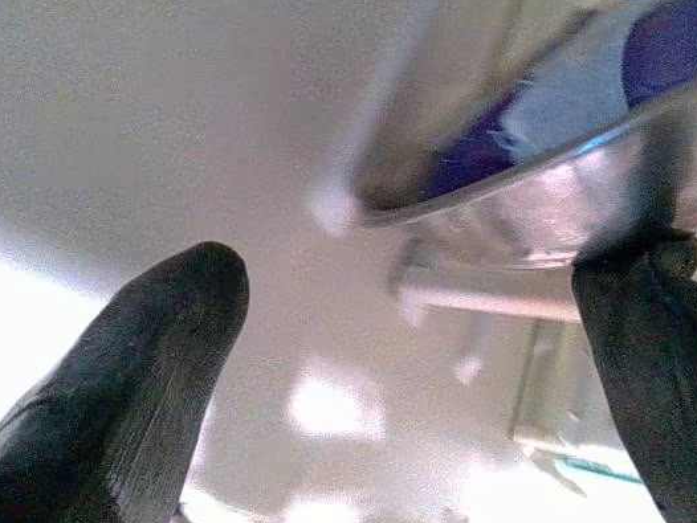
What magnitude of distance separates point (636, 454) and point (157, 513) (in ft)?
0.216

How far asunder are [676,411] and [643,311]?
0.046 ft

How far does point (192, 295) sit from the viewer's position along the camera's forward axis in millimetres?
78

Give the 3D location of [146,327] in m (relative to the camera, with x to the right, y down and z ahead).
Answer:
(-0.026, 0.008, 0.069)

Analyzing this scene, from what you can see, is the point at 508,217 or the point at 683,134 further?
the point at 508,217

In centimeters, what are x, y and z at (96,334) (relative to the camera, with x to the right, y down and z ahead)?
(-3.2, 0.9, 6.8)

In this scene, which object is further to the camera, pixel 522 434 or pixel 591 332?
pixel 522 434

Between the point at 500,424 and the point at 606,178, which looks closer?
the point at 606,178

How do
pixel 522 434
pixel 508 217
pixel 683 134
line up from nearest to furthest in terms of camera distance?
pixel 683 134 → pixel 508 217 → pixel 522 434

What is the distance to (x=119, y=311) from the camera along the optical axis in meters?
0.072

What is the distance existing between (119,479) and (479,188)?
0.195 feet

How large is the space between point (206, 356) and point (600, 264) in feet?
0.214

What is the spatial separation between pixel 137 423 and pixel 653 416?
0.219 ft

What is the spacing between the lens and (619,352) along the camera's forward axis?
7.9cm

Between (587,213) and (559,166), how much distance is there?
0.50 inches

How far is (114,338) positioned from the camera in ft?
0.219

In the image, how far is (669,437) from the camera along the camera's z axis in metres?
0.068

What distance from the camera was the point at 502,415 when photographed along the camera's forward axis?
0.967 ft

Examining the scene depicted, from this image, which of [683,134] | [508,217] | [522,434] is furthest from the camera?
[522,434]

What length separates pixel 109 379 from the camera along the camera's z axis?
62mm

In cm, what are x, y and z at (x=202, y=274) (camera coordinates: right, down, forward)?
(-2.3, 0.2, 8.5)

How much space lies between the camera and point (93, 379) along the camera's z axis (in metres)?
0.062

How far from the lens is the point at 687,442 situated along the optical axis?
66 mm
